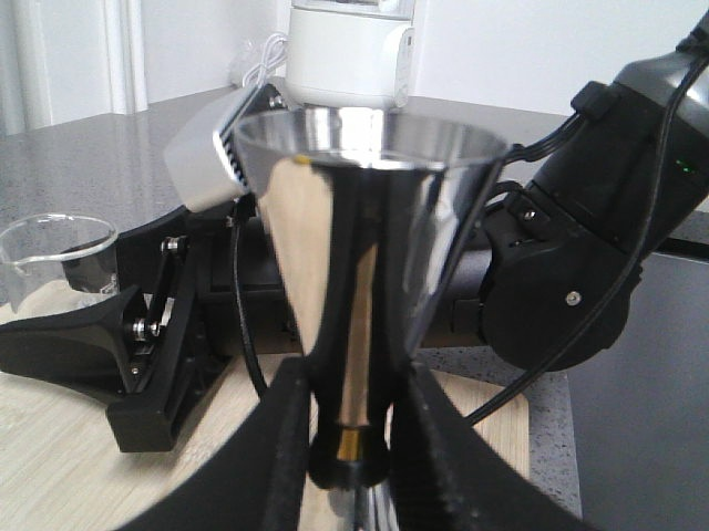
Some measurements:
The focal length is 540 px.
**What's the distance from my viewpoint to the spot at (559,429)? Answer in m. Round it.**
Approximately 0.27 m

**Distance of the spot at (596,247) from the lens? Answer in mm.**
Approximately 208 mm

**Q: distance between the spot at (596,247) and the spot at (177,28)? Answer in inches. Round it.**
Approximately 35 in

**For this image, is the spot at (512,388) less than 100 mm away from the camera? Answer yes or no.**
No

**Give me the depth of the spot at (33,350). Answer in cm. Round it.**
Approximately 23 cm

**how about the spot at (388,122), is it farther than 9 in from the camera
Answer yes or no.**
No

